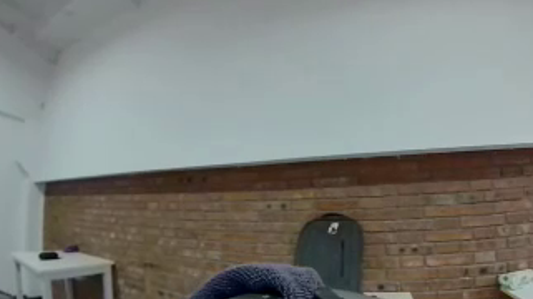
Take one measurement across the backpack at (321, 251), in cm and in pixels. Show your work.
Actual size ≈ 28.6 cm
Edge pixels: (296, 250), (362, 253)
Size in pixels = sqrt((362 - 296)^2 + (253 - 250)^2) = 66 px
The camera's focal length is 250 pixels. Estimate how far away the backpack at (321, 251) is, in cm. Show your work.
Distance = focal length * actual size / size in pixels = 250 * 28.6 / 66 = 108.3 cm
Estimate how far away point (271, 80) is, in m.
1.30
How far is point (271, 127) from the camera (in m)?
1.26
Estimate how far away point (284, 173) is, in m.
1.36
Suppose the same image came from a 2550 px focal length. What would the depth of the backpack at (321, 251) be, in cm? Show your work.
Distance = focal length * actual size / size in pixels = 2550 * 28.6 / 66 = 1105.0 cm
